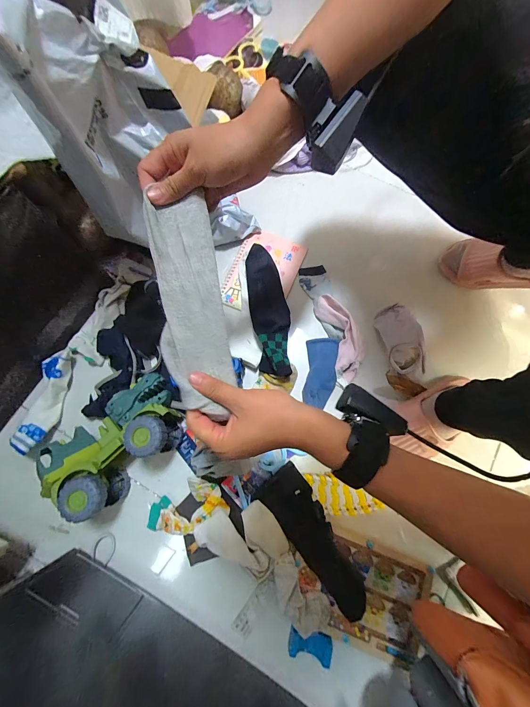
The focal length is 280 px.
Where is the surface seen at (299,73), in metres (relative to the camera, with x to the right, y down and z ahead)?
(0.030, -0.245, 0.249)

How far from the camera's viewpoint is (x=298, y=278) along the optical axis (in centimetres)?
58.6

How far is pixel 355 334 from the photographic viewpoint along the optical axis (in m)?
0.523

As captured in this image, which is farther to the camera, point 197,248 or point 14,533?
point 14,533

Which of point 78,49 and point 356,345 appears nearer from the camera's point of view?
point 78,49

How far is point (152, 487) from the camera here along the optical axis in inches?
19.62

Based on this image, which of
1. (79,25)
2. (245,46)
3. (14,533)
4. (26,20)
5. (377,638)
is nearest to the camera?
(26,20)

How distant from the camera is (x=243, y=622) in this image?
443 mm

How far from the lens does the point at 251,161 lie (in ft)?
0.904

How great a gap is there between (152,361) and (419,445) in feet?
1.623

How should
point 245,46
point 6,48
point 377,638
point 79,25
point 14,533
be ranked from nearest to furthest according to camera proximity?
point 6,48, point 79,25, point 377,638, point 14,533, point 245,46

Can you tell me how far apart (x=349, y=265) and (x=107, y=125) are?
1.709 feet

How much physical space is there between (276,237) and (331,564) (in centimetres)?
61.6

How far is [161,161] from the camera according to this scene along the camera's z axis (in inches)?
11.18

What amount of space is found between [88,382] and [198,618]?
1.442 feet

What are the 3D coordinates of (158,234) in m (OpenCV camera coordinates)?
(-0.106, -0.118, 0.282)

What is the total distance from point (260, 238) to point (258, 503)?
0.516m

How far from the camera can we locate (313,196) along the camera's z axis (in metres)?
0.684

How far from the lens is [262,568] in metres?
0.437

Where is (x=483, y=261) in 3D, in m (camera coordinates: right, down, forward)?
(0.411, -0.172, 0.533)

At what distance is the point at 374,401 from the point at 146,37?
0.945 metres

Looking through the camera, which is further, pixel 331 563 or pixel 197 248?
pixel 331 563

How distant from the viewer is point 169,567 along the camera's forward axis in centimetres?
45.7
